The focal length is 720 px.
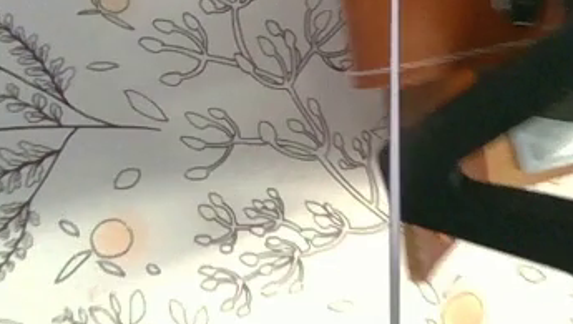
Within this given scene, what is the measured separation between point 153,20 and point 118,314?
6.8cm

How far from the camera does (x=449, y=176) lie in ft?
0.400

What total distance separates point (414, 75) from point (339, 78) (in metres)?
0.070

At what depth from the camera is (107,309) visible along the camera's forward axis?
172 mm

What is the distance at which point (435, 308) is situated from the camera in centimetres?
19.3

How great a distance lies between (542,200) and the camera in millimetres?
118

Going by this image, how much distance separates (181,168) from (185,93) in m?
0.018

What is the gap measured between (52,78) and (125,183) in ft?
0.093

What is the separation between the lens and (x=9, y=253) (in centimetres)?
16.6

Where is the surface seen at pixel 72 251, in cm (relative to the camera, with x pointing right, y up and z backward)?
(-4.7, -2.0, -17.0)

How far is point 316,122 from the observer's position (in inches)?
7.22

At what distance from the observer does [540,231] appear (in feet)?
0.378

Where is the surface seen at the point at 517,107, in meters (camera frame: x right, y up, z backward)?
(0.036, 0.008, -0.108)

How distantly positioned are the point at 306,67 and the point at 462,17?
0.244 feet

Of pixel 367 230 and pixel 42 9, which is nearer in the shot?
pixel 42 9

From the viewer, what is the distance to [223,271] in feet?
0.585

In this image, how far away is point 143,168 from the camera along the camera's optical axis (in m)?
0.173

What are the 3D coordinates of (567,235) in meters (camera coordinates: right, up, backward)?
(0.045, -0.012, -0.112)

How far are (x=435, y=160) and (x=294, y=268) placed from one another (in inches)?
2.76
